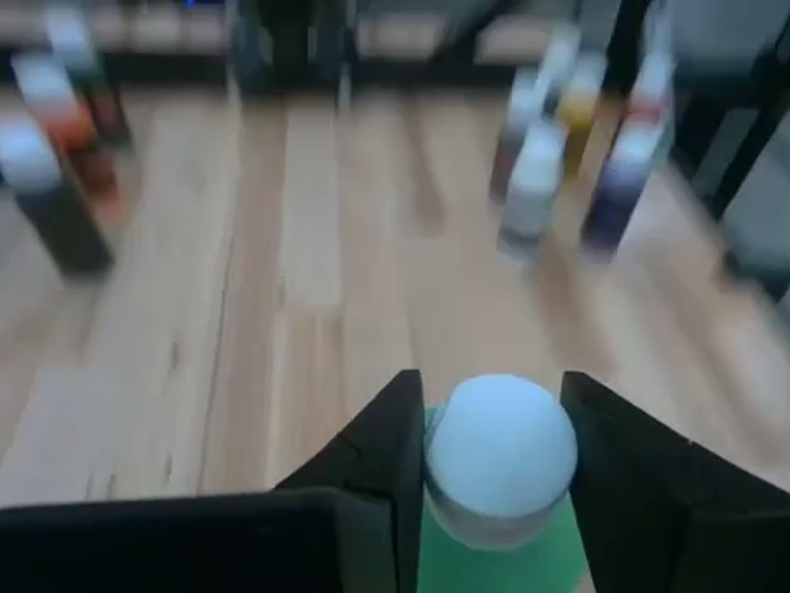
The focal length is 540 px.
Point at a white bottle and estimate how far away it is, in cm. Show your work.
Pixel: (537, 170)
Opposite edges: (516, 247), (551, 123)
Span in pixels = sqrt((551 - 516)^2 + (247 - 123)^2) = 129 px
Actual span ≈ 9.3 cm
Depth = focal length * actual span / span in pixels = 540 * 9.3 / 129 = 38.9 cm
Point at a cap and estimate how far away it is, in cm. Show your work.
Pixel: (22, 149)
Opposite edges: (7, 121), (41, 188)
Span in pixels = sqrt((41 - 7)^2 + (188 - 121)^2) = 75 px
Actual span ≈ 4.0 cm
Depth = focal length * actual span / span in pixels = 540 * 4.0 / 75 = 28.8 cm
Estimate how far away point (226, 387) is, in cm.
31.6
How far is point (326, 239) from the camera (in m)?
0.41
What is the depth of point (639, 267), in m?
0.42
